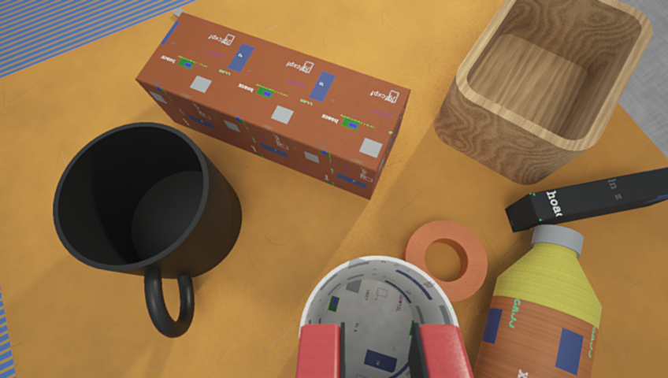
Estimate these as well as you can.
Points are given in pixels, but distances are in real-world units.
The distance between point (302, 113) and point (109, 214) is 6.5 in.
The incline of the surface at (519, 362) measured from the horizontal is 37 degrees.
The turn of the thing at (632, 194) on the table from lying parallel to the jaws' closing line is 11 degrees.
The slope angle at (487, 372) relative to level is 69 degrees.
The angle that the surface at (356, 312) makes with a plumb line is 90 degrees.
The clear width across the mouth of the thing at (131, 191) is 3.6 in.
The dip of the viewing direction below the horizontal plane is 71 degrees.
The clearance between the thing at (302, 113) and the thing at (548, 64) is 1.3 in.
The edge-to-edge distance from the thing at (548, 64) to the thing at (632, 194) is 0.6 in.
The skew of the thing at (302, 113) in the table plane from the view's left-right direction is 23 degrees.
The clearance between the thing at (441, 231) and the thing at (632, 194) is 1.4 in.
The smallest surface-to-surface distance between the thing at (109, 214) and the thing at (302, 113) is 1.1 in.
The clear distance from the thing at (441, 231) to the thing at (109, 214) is 5.2 in.
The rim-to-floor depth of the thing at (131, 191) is 3.1 in.
